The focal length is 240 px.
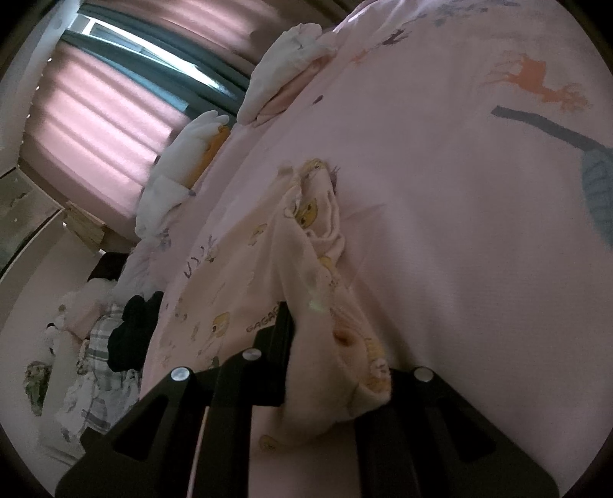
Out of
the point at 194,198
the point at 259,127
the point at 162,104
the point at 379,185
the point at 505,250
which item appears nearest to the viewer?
the point at 505,250

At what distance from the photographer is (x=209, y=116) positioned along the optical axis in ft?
2.32

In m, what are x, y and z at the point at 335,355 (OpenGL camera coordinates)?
(0.009, -0.033, -0.069)

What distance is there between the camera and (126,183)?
117.0 cm

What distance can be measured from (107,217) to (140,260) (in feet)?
2.63

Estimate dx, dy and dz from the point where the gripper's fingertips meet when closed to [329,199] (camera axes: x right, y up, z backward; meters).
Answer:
(0.012, 0.066, -0.006)

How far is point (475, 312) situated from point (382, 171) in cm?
9.2

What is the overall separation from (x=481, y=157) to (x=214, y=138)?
0.77 meters

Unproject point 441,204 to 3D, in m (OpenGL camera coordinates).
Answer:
(0.054, 0.018, -0.083)

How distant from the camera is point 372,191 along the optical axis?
0.397ft

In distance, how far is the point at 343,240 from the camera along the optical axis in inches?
4.64

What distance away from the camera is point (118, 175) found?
112.0 centimetres

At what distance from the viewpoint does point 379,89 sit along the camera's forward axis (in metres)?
0.18

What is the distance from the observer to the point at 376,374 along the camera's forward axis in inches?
2.54

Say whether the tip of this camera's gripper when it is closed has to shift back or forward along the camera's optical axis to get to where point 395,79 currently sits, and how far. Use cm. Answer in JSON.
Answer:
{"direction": "forward", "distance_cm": 3.8}

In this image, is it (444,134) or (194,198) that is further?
(194,198)

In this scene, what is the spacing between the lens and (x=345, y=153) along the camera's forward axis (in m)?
0.17

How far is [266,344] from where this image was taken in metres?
0.09

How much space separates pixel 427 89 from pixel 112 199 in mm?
1806

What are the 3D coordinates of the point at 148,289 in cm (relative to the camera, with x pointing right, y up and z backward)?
(-62.4, -15.1, -76.1)

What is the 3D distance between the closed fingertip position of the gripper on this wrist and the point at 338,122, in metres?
0.19

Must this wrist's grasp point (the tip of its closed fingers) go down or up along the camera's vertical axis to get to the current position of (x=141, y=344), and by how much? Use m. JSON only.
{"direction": "down", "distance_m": 0.247}

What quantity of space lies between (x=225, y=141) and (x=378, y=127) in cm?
64.5

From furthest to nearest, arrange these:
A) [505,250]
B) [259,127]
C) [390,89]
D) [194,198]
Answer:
[194,198], [259,127], [390,89], [505,250]

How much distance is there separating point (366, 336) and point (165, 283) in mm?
814

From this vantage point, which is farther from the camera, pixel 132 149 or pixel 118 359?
pixel 132 149

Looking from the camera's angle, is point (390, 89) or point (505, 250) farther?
point (390, 89)
